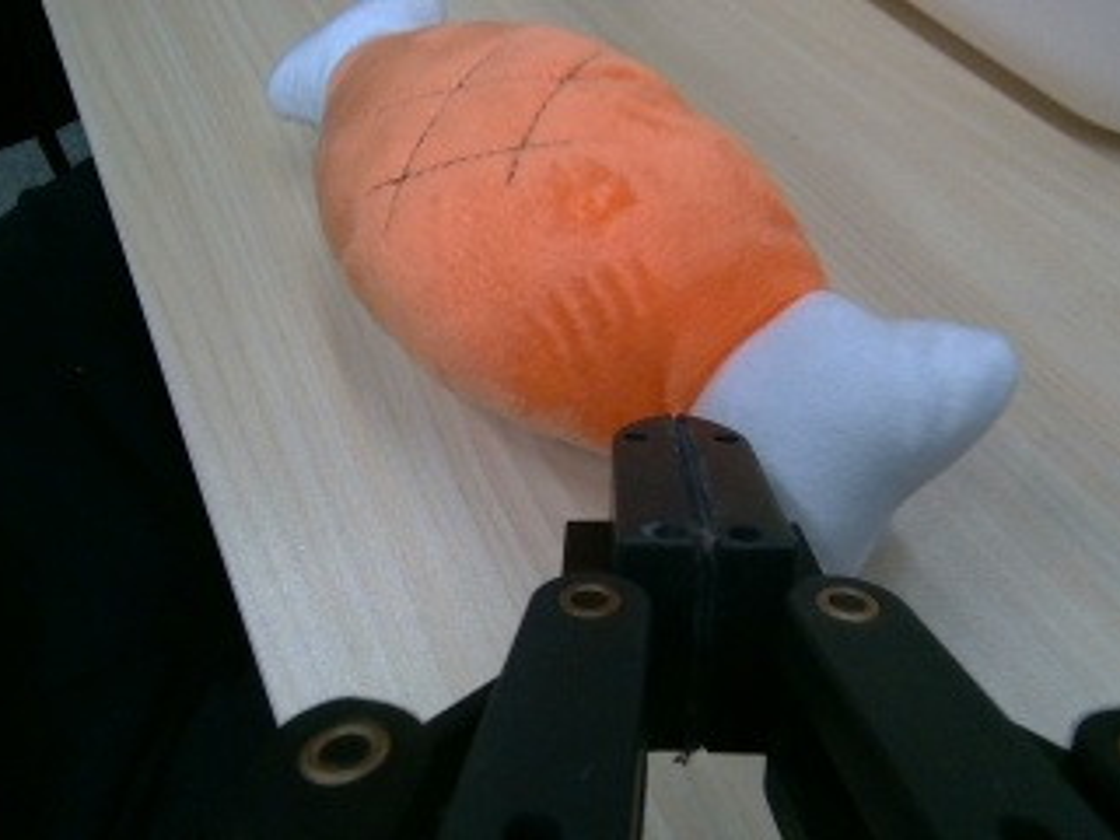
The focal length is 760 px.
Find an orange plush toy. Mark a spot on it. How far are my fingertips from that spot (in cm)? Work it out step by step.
Where the fingertips would meet: at (657, 463), depth ≈ 11.2 cm
Orange plush toy: at (568, 246), depth ≈ 12.0 cm
Ahead = object depth − fingertip depth = 12.0 − 11.2 = 0.8 cm
Right of the fingertips ≈ -1.3 cm
Down from the fingertips ≈ -3.4 cm
Total distance = √(ahead² + right² + down²) = √(0.8² + (-1.3)² + (-3.4)²) = 3.7 cm
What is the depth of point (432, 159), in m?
0.131
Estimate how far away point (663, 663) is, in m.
0.075
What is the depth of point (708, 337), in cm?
11.9
